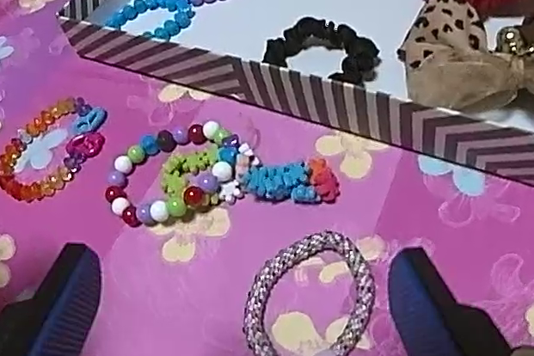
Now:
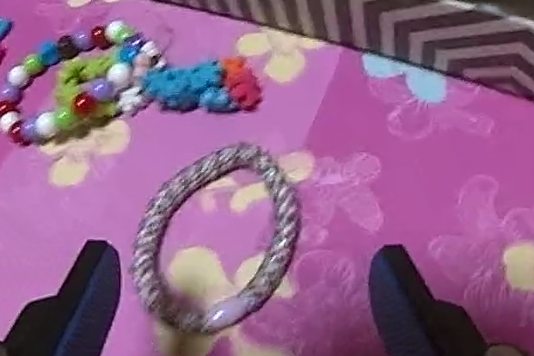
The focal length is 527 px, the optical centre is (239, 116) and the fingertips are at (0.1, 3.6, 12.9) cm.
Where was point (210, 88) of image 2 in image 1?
[300, 185]
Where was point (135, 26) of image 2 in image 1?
[229, 127]
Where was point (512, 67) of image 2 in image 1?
out of view
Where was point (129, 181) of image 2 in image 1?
[234, 260]
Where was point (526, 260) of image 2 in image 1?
out of view
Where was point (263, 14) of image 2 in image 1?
[338, 121]
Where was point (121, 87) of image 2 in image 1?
[223, 181]
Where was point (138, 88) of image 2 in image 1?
[238, 182]
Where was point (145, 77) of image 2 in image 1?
[246, 175]
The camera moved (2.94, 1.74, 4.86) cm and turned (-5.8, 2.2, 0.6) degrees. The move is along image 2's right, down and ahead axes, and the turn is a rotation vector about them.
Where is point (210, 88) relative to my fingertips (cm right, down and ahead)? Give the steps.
Same point in image 1: (300, 185)
Lens distortion: small
Without the rotation = (300, 185) rotated by (5.8, -2.2, -0.6) degrees = (280, 131)
Parallax in x = 280 - 210 = 70 px
Pixels from centre = 280 - 239 = 41 px
Depth = (focal length * move right - pixels from centre * move ahead) / parallax = (527 * 2.94 - 41 * 4.86) / 70 = (1549.38 - 199.26) / 70 = 1350.12 / 70 = 19.3 cm
Right of the camera = (x - centre x) * depth / focal length = (210 - 239) * 19.3 / 527 = -1.1 cm
Down from the camera = (y - centre y) * depth / focal length = (88 - 116) * 19.3 / 527 = -1.0 cm
From the fingertips = (right, down, depth) - fingertips = (-1.1, -1.0, 19.3) - (0.1, 3.6, 12.9) = (-1.2, -4.6, 6.4) cm
If I closed now, would that point be between the fingertips? no
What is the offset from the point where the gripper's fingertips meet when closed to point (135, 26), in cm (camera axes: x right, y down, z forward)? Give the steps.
Same point in image 1: (229, 127)
Lens distortion: small
Without the rotation = (229, 127) rotated by (5.8, -2.2, -0.6) degrees = (208, 74)
Parallax in x = 208 - 135 = 73 px
Pixels from centre = 208 - 239 = -31 px
Depth = (focal length * move right - pixels from centre * move ahead) / parallax = (527 * 2.94 - (-31) * 4.86) / 73 = (1549.38 - (-150.66)) / 73 = 1700.04 / 73 = 23.3 cm
Right of the camera ≈ -4.7 cm
Down from the camera ≈ -4.1 cm
From the fingertips = (right, down, depth) - fingertips = (-4.7, -4.1, 23.3) - (0.1, 3.6, 12.9) = (-4.8, -7.7, 10.4) cm
If I closed now, would that point be between the fingertips? no
